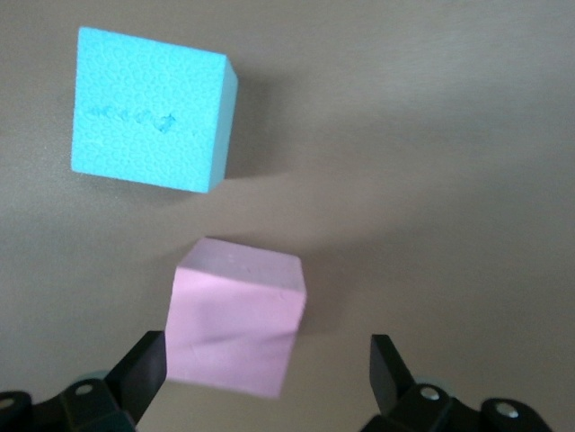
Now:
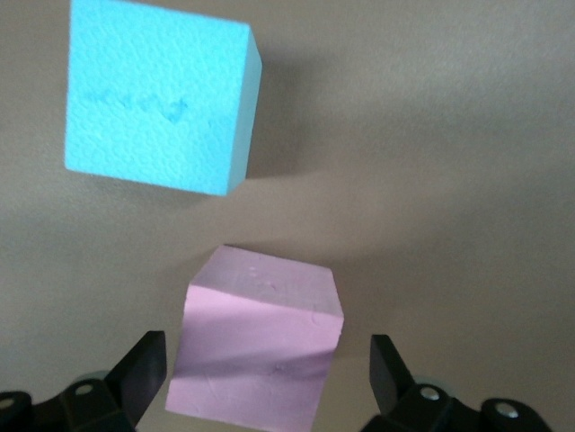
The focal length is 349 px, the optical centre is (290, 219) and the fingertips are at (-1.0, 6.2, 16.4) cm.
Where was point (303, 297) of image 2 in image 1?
[273, 278]
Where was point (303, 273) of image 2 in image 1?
[274, 259]
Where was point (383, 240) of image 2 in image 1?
[343, 231]
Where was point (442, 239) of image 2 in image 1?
[395, 230]
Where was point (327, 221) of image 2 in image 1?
[295, 216]
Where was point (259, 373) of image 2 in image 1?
[236, 341]
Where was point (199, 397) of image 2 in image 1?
[186, 363]
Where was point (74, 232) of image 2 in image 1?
[69, 227]
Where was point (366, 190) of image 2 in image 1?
[328, 188]
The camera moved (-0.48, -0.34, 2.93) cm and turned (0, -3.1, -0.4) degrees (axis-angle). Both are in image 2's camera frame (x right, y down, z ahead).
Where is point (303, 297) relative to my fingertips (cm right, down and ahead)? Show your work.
In image 1: (273, 278)
Lens distortion: small
With the camera's turn undone = (273, 278) rotated by (0, 3.1, 0.4) degrees = (291, 278)
Disparity in y = 278 − 297 = -19 px
Pixels from centre = 278 − 219 = 59 px
Depth = (focal length × move down − pixels from centre × move ahead) ÷ disparity = (349 × (-0.34) − 59 × 2.93) ÷ (-19) = (-118.66 − 172.87) ÷ (-19) = -291.53 ÷ (-19) = 15.3 cm
Right of the camera = (x − centre x) × depth ÷ focal length = (303 − 290) × 15.3 ÷ 349 = 0.6 cm
Down from the camera = (y − centre y) × depth ÷ focal length = (297 − 219) × 15.3 ÷ 349 = 3.4 cm
From the fingertips = (right, down, depth) − fingertips = (0.6, 3.4, 15.3) − (-1.0, 6.2, 16.4) = (1.6, -2.8, -1.1) cm
Between the fingers? no
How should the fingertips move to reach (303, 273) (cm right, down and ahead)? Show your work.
In image 1: (274, 259)
Lens distortion: small
With the camera's turn undone = (274, 259) rotated by (0, 3.1, 0.4) degrees = (293, 259)
Disparity in y = 259 − 273 = -14 px
Pixels from centre = 259 − 219 = 40 px
Depth = (focal length × move down − pixels from centre × move ahead) ÷ disparity = (349 × (-0.34) − 40 × 2.93) ÷ (-14) = (-118.66 − 117.2) ÷ (-14) = -235.86 ÷ (-14) = 16.8 cm
Right of the camera = (x − centre x) × depth ÷ focal length = (303 − 290) × 16.8 ÷ 349 = 0.6 cm
Down from the camera = (y − centre y) × depth ÷ focal length = (273 − 219) × 16.8 ÷ 349 = 2.6 cm
From the fingertips = (right, down, depth) − fingertips = (0.6, 2.6, 16.8) − (-1.0, 6.2, 16.4) = (1.6, -3.6, 0.4) cm
Between the fingers? no
